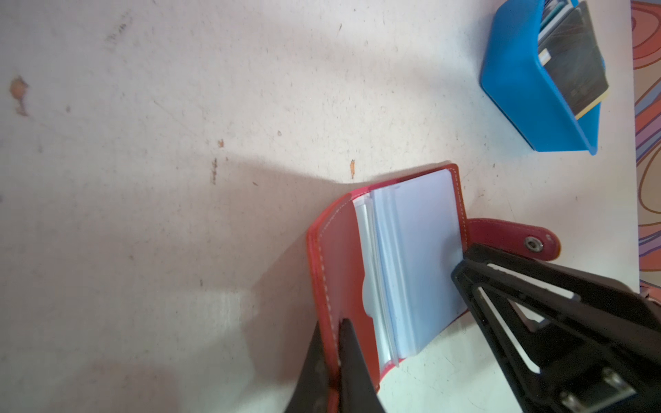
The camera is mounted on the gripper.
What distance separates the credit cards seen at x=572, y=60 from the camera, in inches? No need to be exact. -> 7
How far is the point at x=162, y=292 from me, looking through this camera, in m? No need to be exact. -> 0.09
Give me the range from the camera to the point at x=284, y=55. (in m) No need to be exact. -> 0.11
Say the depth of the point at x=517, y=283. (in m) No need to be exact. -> 0.12
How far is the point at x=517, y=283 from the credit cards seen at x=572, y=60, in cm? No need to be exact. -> 17
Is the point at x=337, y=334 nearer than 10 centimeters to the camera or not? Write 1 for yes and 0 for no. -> 1
